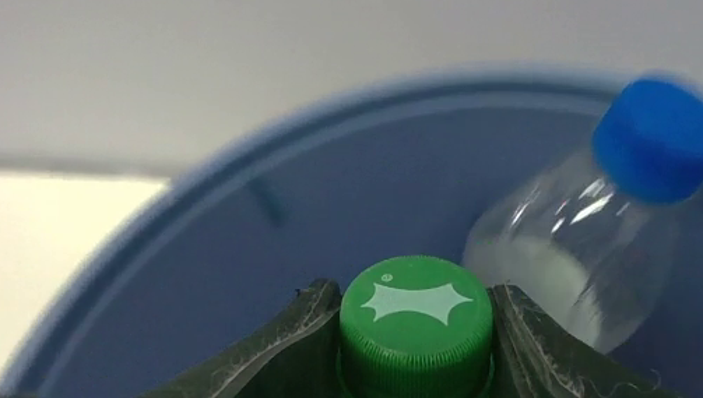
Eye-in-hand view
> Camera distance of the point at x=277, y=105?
48.6cm or so.
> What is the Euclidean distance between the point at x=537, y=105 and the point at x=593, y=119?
It comes to 1.8cm.
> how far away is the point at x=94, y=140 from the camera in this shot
The point at x=94, y=140 sits about 60.3cm away.
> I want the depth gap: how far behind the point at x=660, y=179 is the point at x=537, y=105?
By about 4.4cm.
